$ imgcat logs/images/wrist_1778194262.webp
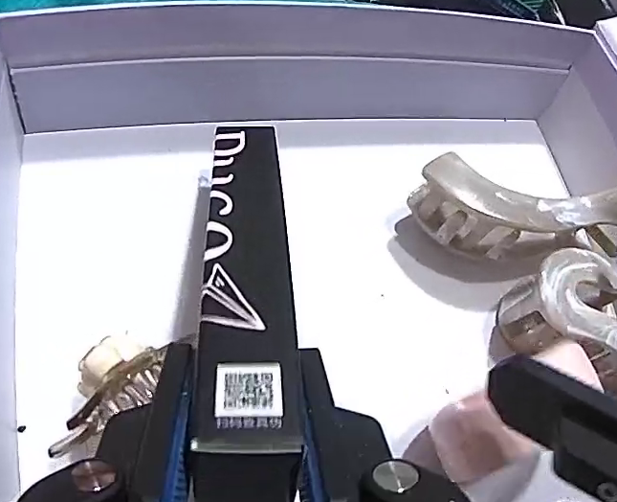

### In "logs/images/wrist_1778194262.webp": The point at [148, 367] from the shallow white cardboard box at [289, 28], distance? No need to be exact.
11 centimeters

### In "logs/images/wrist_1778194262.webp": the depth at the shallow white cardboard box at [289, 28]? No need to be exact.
18 centimeters

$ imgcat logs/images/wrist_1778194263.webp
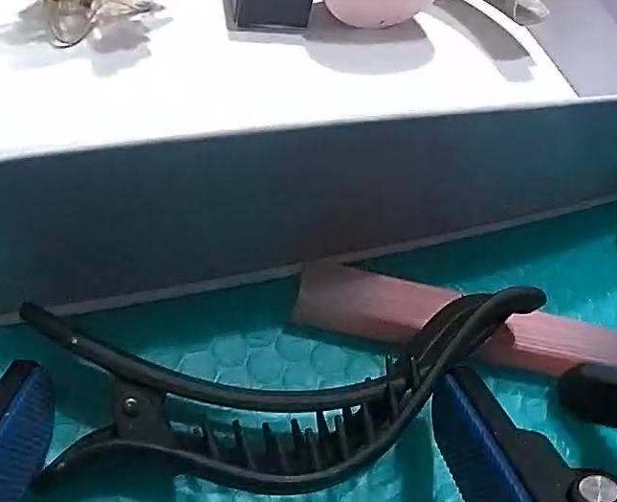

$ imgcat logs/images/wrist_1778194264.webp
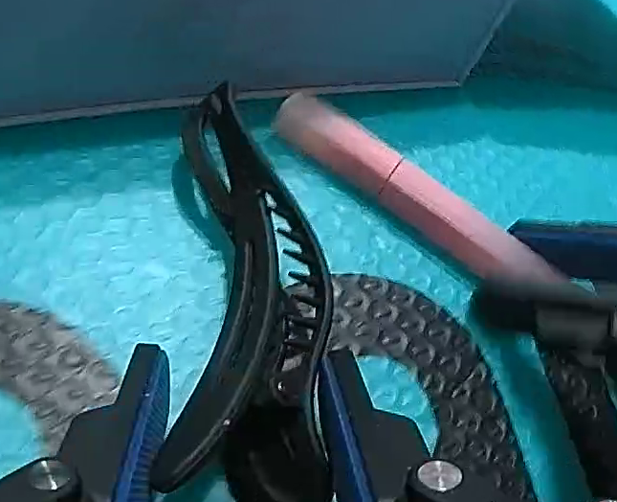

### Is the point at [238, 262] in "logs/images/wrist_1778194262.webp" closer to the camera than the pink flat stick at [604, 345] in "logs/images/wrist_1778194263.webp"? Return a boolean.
true

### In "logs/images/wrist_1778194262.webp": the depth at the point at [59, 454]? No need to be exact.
15 centimeters

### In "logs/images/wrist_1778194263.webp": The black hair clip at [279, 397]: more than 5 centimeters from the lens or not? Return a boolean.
true

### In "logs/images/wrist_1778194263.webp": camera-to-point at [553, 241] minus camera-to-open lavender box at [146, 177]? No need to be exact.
8 centimeters

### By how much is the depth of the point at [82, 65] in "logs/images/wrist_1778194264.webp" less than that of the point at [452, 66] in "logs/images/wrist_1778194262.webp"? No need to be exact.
6 centimeters

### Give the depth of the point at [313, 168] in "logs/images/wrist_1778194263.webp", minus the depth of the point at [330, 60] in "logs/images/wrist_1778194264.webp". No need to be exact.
-8 centimeters

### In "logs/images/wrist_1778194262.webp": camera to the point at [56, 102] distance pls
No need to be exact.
18 centimeters

